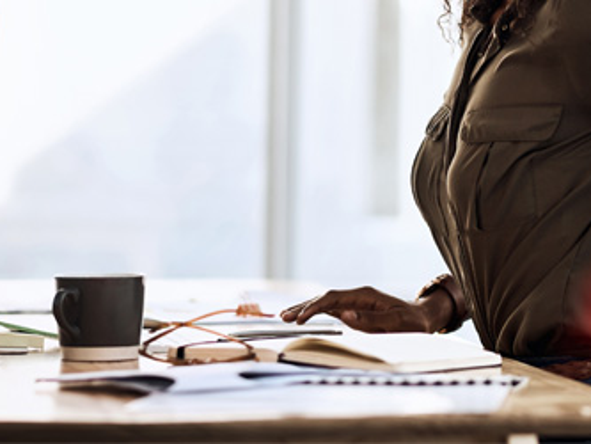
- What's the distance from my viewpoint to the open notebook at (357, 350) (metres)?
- The estimated depth of the open notebook at (357, 350) from the camera is 1.81 meters.
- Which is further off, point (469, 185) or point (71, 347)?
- Of the pair point (469, 185) and point (71, 347), the one farther out is point (469, 185).
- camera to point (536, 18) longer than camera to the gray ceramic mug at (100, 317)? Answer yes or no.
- yes
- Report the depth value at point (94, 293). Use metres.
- Seen from the camera, point (94, 293) lies at a depth of 1.98 meters.
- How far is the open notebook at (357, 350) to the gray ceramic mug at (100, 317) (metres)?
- A straight line from the open notebook at (357, 350) to the gray ceramic mug at (100, 317) would be 0.34 meters long.
